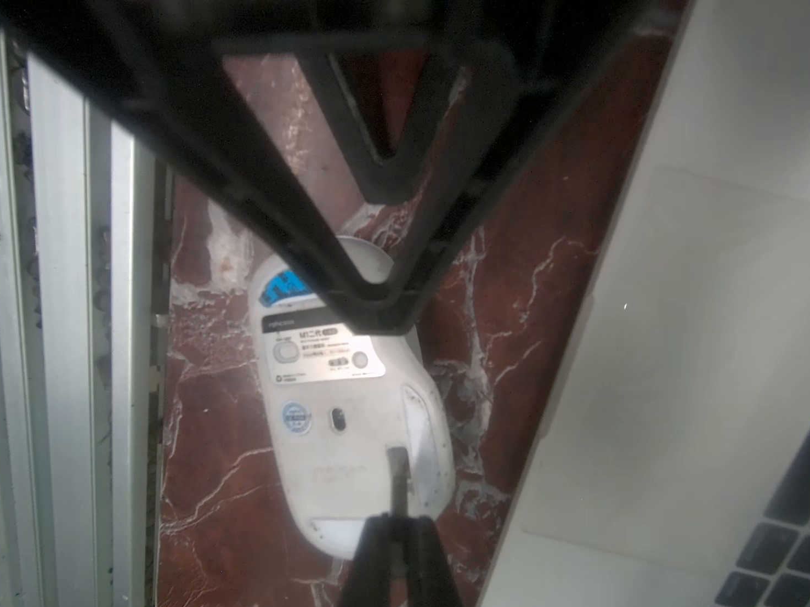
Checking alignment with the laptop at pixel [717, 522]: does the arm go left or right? I'm going with right.
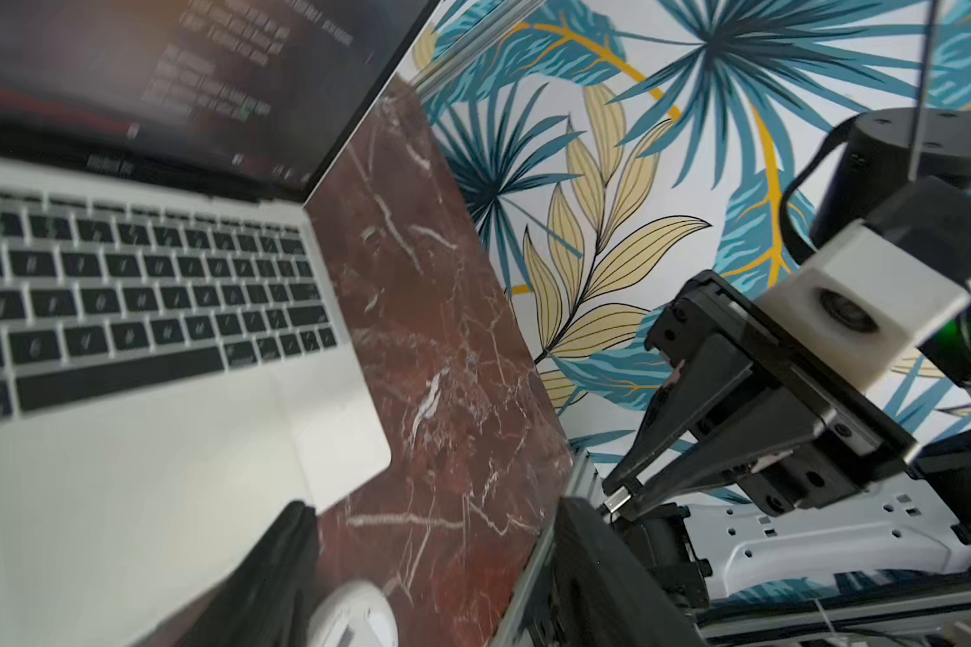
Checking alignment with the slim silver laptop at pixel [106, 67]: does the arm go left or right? I'm going with left.
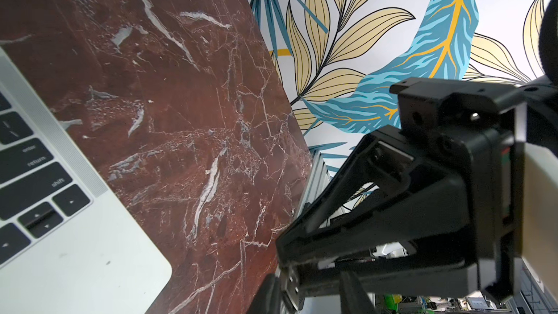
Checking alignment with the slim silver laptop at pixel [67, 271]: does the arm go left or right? I'm going with left.
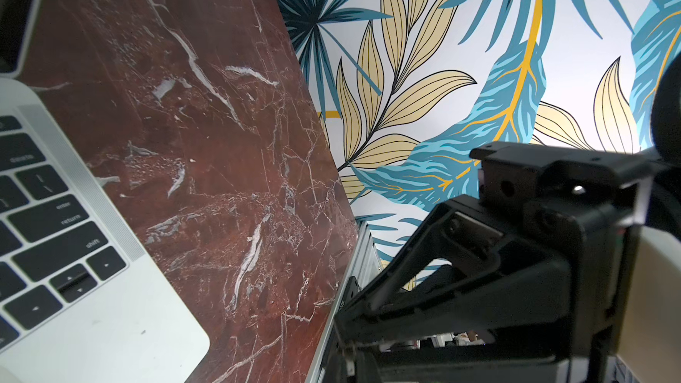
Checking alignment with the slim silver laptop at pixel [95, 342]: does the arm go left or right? I'm going with left.
